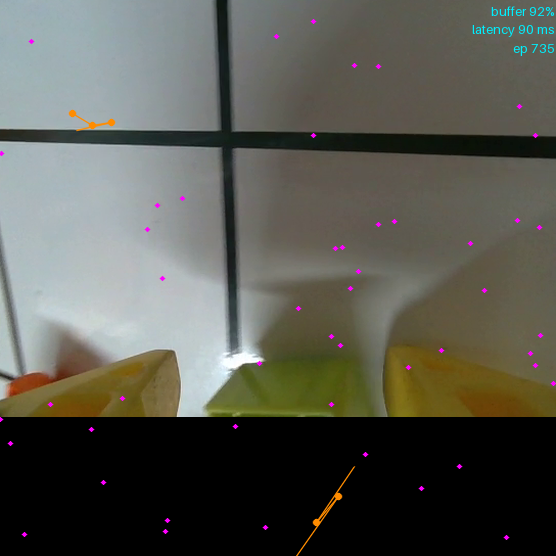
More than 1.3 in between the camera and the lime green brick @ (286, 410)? yes
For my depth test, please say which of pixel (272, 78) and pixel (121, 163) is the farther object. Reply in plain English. It's pixel (121, 163).
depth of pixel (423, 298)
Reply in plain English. It's 3.5 in away.
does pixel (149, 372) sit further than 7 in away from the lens no
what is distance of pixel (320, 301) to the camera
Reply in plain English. Maybe 3.9 in.
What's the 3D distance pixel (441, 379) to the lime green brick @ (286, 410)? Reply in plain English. Straight line: 1.1 in.
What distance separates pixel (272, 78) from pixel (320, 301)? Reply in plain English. It comes to 2.1 in.
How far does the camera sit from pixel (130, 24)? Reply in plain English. 4.0 in.
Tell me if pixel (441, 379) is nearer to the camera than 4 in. yes
